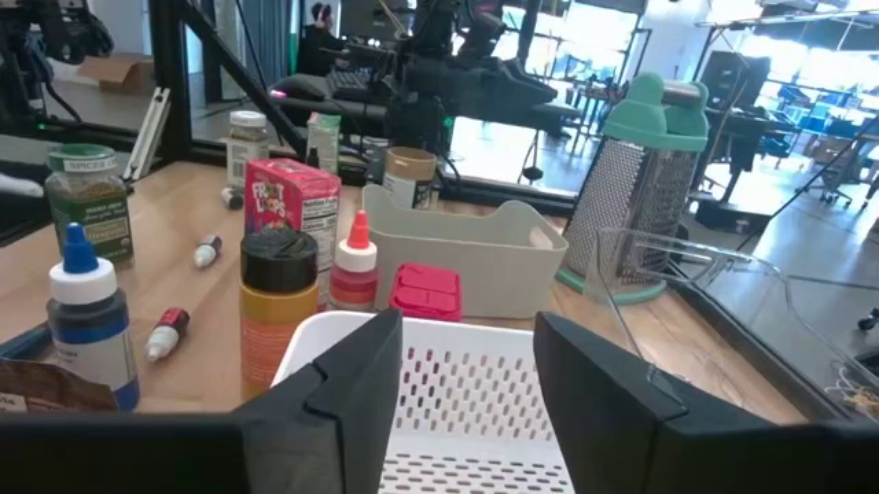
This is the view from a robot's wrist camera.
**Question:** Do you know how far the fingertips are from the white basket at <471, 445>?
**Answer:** 0.21 meters

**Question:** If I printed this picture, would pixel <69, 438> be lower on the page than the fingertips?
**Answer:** yes

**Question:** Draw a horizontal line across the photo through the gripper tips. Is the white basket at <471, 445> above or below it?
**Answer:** below

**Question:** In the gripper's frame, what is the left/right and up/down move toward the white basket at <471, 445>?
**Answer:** right: 0.01 meters / down: 0.16 meters

